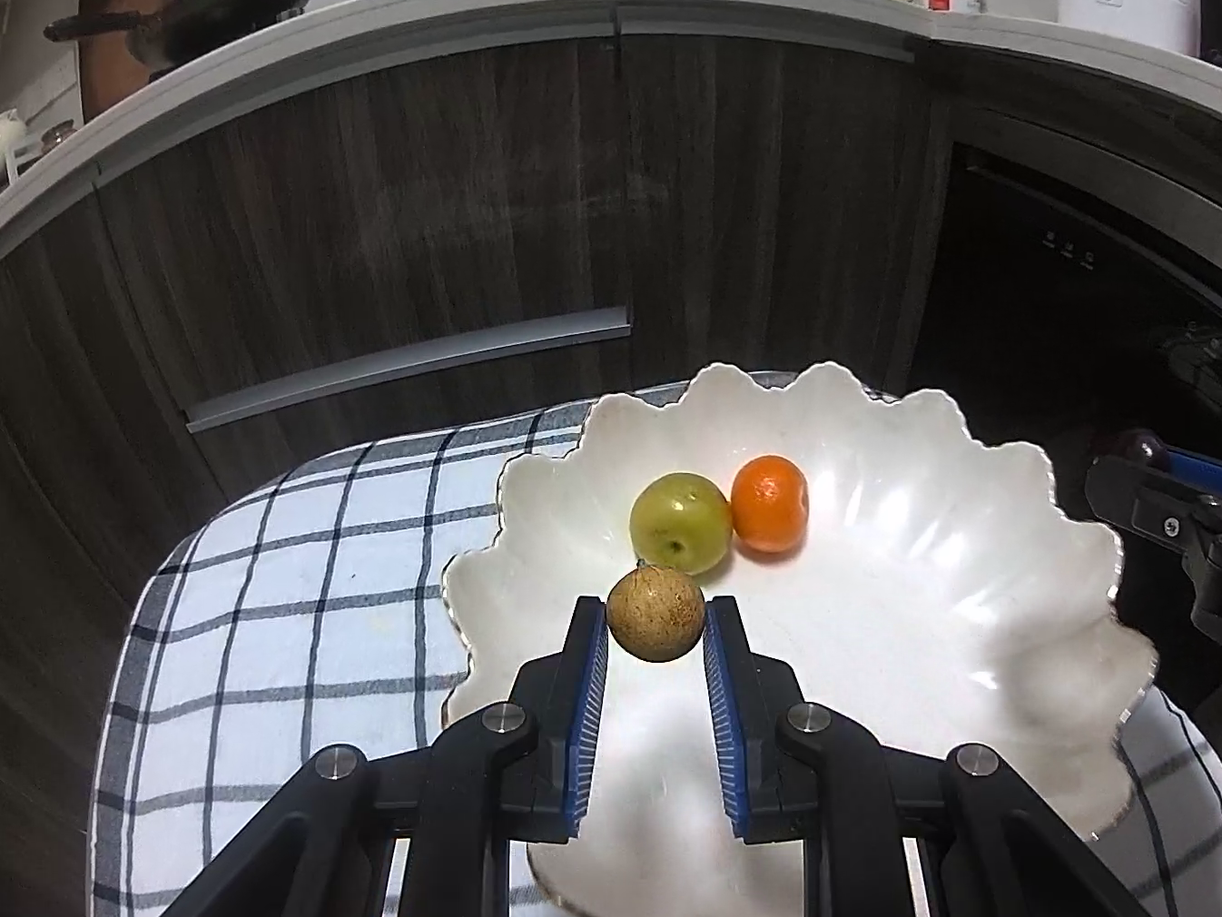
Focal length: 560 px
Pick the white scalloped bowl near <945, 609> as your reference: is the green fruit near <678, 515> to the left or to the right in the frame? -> Left.
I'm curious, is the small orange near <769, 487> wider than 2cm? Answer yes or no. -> Yes.
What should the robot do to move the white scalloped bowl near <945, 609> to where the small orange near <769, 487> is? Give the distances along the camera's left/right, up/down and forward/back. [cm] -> Left 9cm, then up 6cm, then forward 1cm.
